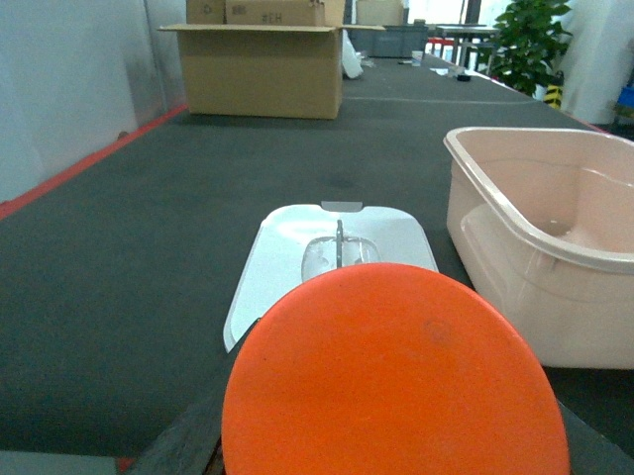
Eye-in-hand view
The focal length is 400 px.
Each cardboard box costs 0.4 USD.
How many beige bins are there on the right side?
Just one
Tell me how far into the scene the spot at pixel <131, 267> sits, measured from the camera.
Depth: 0.511 m.
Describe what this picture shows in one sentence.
A large orange object fills the near foreground above a dark surface holding a flat white item and a beige bin, with cardboard boxes and some greenery in the background.
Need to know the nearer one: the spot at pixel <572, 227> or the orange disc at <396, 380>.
Going with the orange disc at <396, 380>.
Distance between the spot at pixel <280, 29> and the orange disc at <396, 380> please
Around 1.131 m.
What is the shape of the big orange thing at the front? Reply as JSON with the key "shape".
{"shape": "round"}
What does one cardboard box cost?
One cardboard box costs 0.4 USD.
